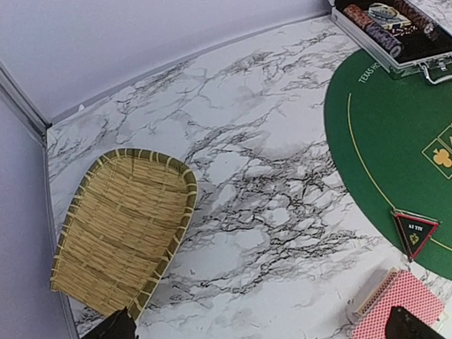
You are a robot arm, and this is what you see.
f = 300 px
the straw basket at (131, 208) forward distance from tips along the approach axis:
25 centimeters
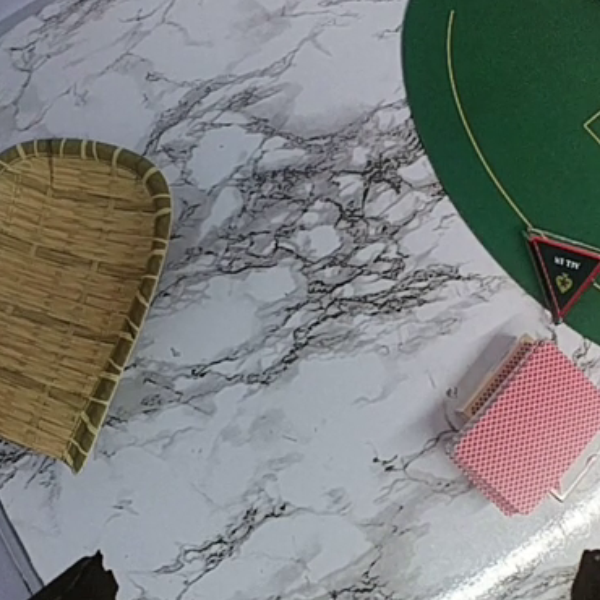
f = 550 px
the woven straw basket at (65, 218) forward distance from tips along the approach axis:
28 centimeters
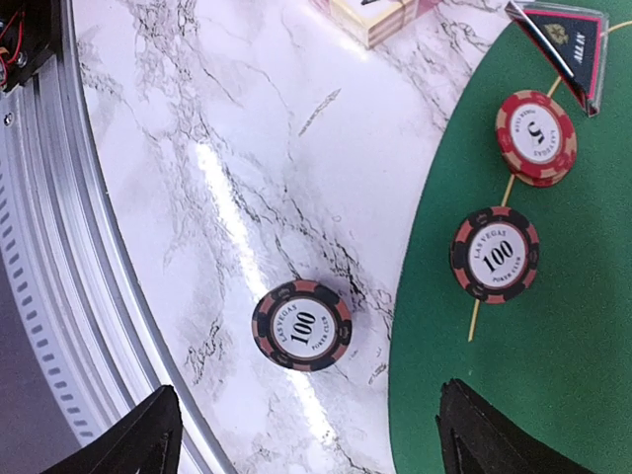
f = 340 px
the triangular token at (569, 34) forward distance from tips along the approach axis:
9 centimeters
